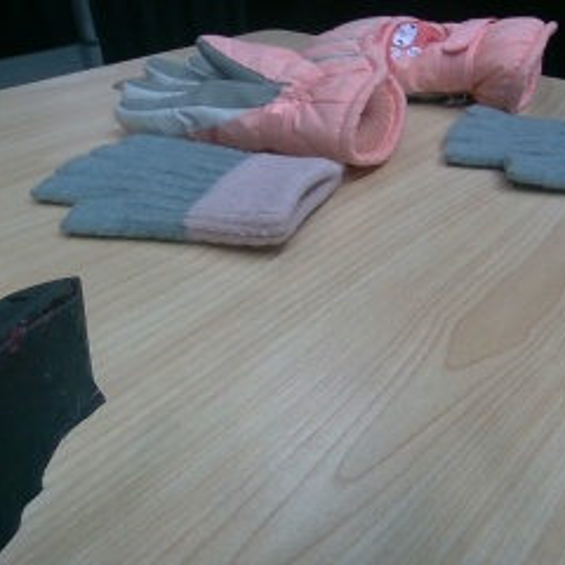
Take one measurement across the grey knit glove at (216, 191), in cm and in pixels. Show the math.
Real size ≈ 15.6 cm
Edge pixels: (46, 180), (326, 199)
Size in pixels = sqrt((326 - 46)^2 + (199 - 180)^2) = 281 px
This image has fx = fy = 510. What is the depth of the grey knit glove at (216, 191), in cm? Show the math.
Distance from the camera = focal length * real size / size in pixels = 510 * 15.6 / 281 = 28.3 cm
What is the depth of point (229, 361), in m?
0.179
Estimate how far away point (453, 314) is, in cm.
19.6
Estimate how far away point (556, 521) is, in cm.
13.0
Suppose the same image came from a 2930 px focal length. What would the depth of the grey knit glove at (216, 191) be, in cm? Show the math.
Distance from the camera = focal length * real size / size in pixels = 2930 * 15.6 / 281 = 162.7 cm
